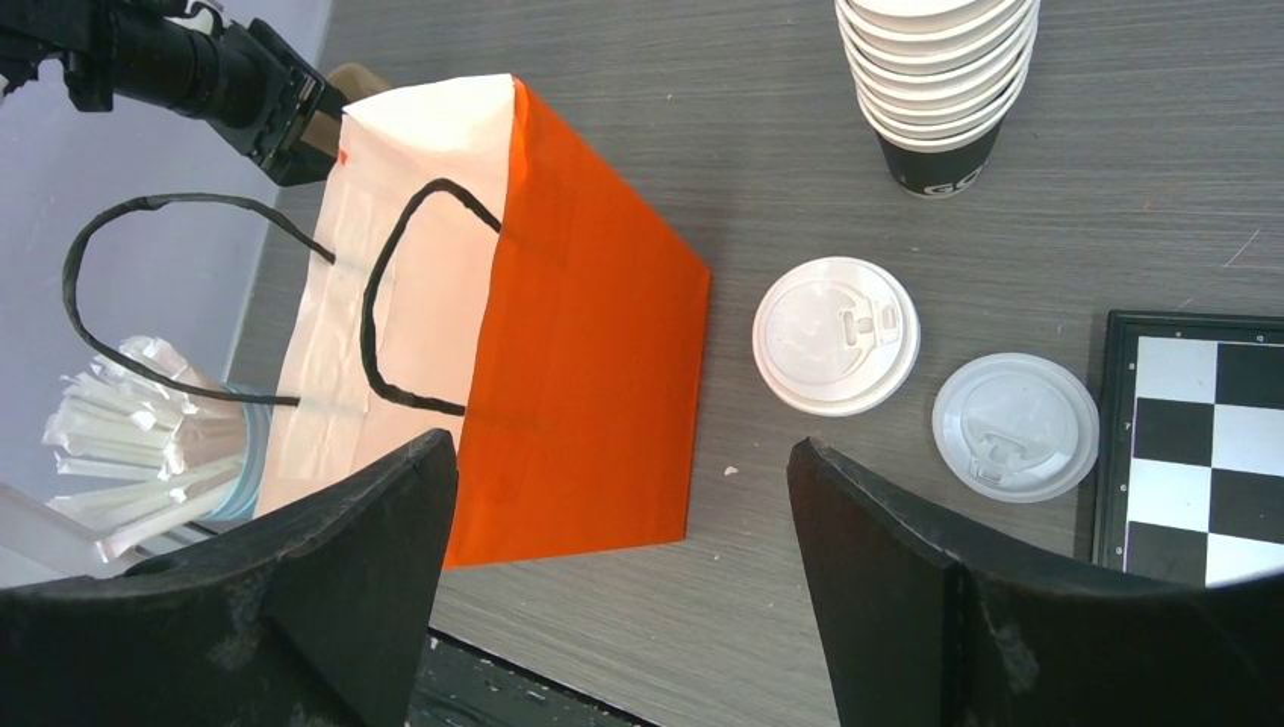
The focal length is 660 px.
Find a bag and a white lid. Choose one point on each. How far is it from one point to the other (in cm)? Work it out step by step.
Bag: pixel (527, 329), depth ≈ 29.1 cm
White lid: pixel (836, 321), depth ≈ 35.8 cm
Offset across the image ≈ 15.8 cm
Depth offset = 35.8 - 29.1 = 6.7 cm
Total distance = √(offset across the image² + depth offset²) = √(15.8² + 6.7²) = 17.2 cm
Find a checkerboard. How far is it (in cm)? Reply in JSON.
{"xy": [1192, 480], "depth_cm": 35.8}
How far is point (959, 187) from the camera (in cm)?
44.3
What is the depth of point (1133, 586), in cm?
6.6
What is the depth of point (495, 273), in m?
0.269
